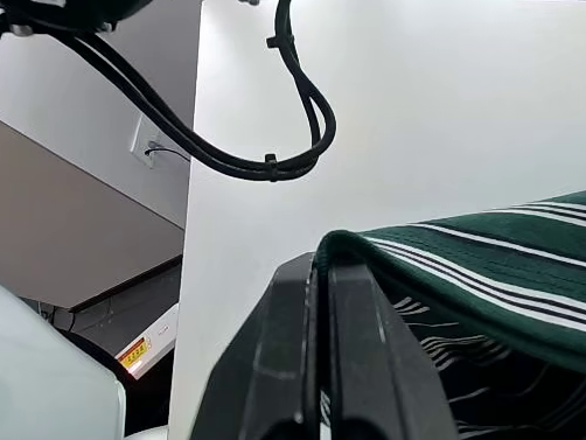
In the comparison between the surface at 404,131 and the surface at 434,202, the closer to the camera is the surface at 434,202.
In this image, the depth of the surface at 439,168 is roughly 9 inches.
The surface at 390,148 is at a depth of 11 inches.
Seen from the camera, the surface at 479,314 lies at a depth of 3 inches.
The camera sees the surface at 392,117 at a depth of 11 inches.
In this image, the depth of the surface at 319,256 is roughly 3 inches.
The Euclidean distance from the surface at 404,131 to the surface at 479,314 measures 8 inches.
